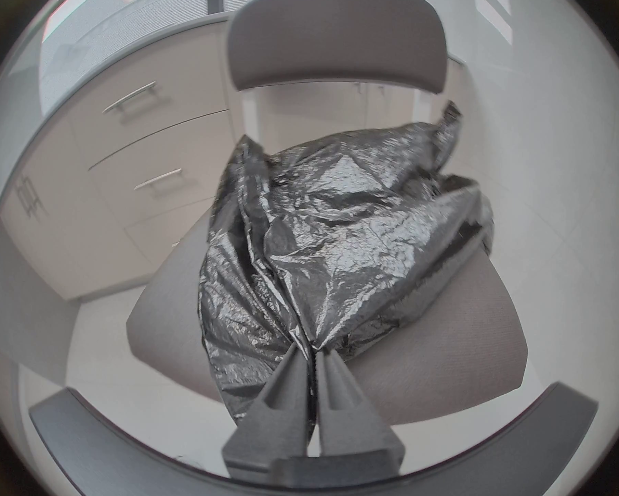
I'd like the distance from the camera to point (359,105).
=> 16.2 inches
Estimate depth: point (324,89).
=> 14.2 inches
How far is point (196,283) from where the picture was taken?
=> 5.3 inches
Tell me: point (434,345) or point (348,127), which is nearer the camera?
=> Point (434,345)
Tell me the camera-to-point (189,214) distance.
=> 19.0 inches
